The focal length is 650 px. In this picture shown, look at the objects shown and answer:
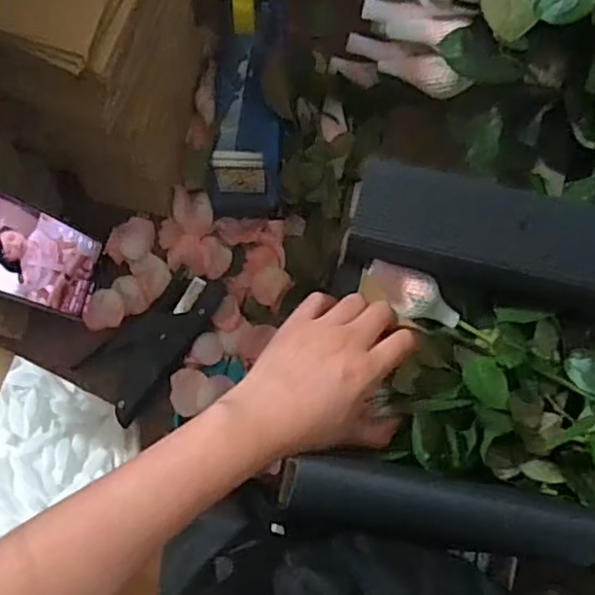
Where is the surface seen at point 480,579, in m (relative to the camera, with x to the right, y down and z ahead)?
(0.132, 0.203, 0.464)

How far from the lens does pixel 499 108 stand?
585 millimetres

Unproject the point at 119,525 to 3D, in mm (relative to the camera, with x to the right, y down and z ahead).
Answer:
(-105, 134, 374)

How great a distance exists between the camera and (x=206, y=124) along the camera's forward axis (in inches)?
24.57

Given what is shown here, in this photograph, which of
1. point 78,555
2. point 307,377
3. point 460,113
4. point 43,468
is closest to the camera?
point 78,555

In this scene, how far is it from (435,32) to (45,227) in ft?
1.155

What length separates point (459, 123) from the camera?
59.8 centimetres

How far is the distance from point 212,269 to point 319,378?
0.217 meters

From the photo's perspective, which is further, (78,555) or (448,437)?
(448,437)

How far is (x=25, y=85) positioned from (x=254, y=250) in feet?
0.780

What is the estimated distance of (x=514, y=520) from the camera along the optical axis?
456 mm

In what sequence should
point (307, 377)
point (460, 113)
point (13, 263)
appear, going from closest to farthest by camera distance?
point (307, 377), point (13, 263), point (460, 113)

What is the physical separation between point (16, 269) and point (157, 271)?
137 mm

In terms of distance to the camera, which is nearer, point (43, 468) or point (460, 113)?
point (460, 113)

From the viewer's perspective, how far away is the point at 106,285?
0.610 meters

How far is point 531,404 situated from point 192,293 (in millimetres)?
307

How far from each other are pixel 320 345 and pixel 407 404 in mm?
84

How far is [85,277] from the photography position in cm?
59.4

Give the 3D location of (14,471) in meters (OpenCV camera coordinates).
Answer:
(-0.488, 0.299, 1.099)

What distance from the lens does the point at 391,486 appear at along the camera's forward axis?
0.471 m

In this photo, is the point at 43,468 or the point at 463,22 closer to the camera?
the point at 463,22

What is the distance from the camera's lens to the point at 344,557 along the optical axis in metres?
0.452

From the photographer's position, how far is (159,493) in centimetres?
38.8
